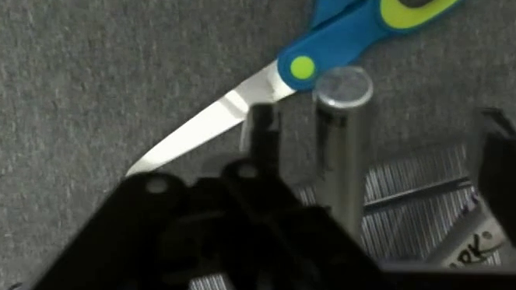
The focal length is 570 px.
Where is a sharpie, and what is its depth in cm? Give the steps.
Pixel: (344, 139)
Edge pixels: (316, 151), (367, 155)
Span in the image = √((367 − 316)² + (155 − 151)²) = 51 px
Real span ≈ 1.4 cm
Depth = focal length × real span ÷ span in the image = 570 × 1.4 ÷ 51 = 15.6 cm
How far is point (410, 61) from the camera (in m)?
0.252
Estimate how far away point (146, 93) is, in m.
0.252
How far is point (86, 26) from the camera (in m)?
0.244
